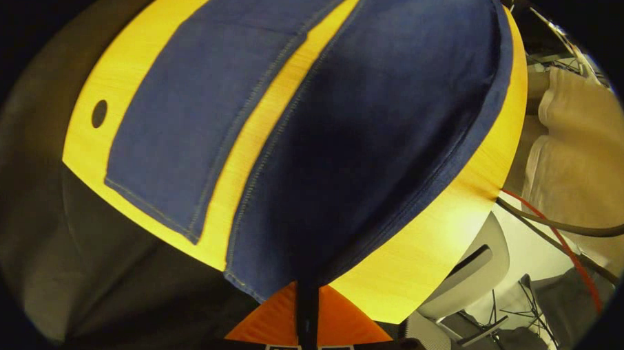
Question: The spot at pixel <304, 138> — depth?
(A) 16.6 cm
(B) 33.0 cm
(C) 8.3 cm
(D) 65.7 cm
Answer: (A) 16.6 cm

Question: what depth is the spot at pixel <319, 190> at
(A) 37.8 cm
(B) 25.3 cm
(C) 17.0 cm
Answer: (C) 17.0 cm

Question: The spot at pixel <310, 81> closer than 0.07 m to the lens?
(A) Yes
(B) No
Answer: (B) No

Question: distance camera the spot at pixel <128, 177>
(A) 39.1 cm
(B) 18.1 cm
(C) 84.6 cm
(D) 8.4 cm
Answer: (B) 18.1 cm

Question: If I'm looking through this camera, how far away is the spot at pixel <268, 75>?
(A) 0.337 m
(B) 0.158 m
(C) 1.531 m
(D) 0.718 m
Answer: (B) 0.158 m

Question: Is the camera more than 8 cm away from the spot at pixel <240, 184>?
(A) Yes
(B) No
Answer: (A) Yes

